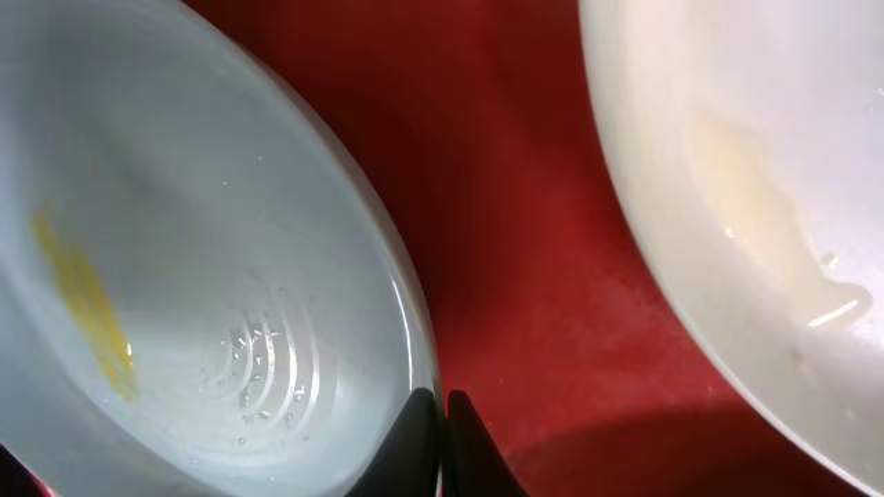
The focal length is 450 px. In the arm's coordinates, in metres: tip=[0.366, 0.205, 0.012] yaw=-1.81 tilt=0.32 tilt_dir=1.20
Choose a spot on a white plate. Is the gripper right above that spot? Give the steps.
White plate: pixel (738, 82)
Where the gripper would land: (459, 363)
Error right in the picture ≈ 0.044 m
Error up in the picture ≈ 0.065 m
Picture right, in the arm's axes = (cos(yaw), sin(yaw)) = (cos(-1.81), sin(-1.81)) = (-0.237, -0.972)
Picture up, in the arm's axes = (-sin(yaw), cos(yaw)) = (0.972, -0.237)
Move = error right × picture right + error up × picture up = 0.044 × (-0.237, -0.972) + 0.065 × (0.972, -0.237) = (0.053, -0.058) m
New position = tip + move = (0.366, 0.205) + (0.053, -0.058) = (0.419, 0.147) m
Length of the move = √(0.053² + (-0.058)²) = 0.079 m
Lined up (within 0.02 m)? 0.079 ≥ 0.02, so no
